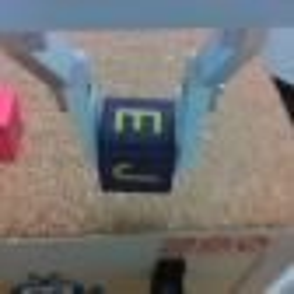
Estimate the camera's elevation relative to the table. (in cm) 21cm
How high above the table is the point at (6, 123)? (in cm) 4cm
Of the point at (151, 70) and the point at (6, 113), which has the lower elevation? The point at (151, 70)
